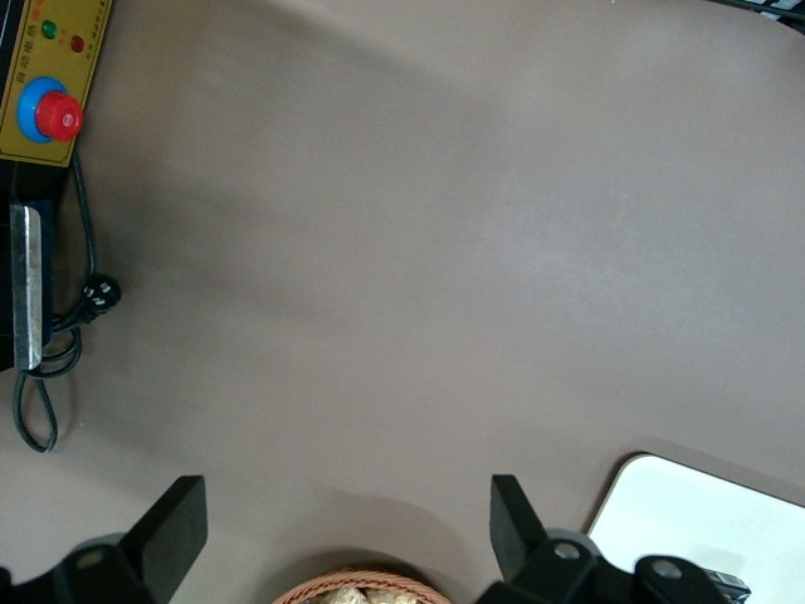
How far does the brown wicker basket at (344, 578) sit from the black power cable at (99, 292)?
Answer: approx. 15.6 inches
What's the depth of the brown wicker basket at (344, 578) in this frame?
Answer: approx. 20.8 inches
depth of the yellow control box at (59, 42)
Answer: approx. 16.7 inches
